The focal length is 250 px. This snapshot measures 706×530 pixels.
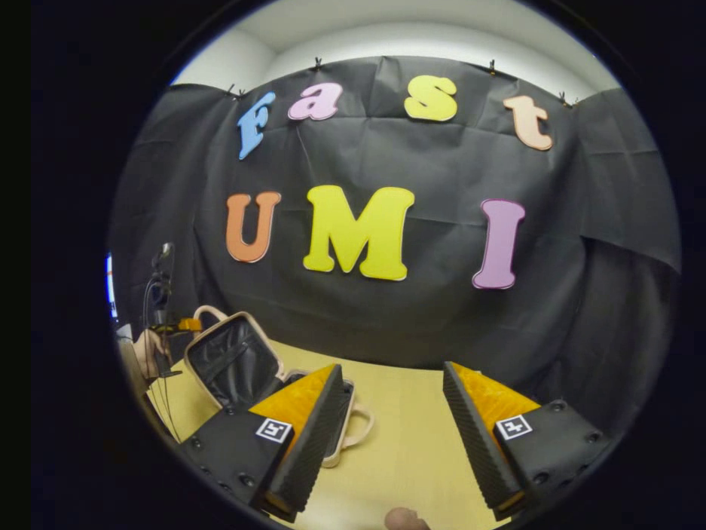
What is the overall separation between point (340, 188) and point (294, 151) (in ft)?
0.994

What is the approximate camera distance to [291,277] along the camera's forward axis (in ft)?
3.037

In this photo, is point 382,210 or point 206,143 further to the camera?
point 206,143

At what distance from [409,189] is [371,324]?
533 mm

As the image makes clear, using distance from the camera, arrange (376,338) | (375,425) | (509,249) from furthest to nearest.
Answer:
1. (376,338)
2. (509,249)
3. (375,425)

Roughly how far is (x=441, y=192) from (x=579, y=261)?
61.0cm

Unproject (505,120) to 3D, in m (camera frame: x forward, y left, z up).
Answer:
(0.638, -0.522, 0.634)

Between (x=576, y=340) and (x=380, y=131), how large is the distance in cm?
119.3

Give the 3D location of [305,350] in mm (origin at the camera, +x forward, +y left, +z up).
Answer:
(963, 206, -393)

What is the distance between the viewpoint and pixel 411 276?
772mm

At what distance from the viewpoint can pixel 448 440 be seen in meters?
0.450

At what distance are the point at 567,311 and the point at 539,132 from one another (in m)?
0.805

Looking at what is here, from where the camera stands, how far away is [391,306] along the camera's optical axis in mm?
803

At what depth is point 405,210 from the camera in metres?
0.763

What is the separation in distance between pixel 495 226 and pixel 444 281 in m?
0.258

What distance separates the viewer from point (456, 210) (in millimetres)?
716

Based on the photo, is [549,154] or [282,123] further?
[282,123]

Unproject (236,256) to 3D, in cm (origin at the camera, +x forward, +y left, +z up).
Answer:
(101.7, 51.7, 5.3)

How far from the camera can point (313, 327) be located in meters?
0.924

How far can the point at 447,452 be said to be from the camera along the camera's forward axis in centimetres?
40.4

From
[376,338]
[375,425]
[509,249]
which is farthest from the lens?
[376,338]

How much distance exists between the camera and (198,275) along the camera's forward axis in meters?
1.132

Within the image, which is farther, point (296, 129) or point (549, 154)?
point (296, 129)
